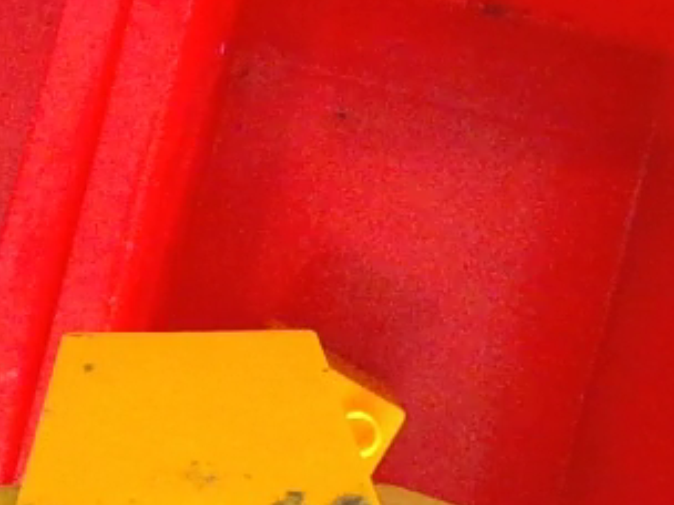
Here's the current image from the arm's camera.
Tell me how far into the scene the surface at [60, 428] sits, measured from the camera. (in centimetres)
7.5 centimetres.
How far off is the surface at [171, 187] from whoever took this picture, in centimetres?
16.5 centimetres.
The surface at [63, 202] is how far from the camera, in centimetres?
12.8 centimetres.
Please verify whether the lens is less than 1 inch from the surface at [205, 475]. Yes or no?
No.
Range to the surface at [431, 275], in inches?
8.2 inches.
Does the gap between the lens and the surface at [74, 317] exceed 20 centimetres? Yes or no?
No.
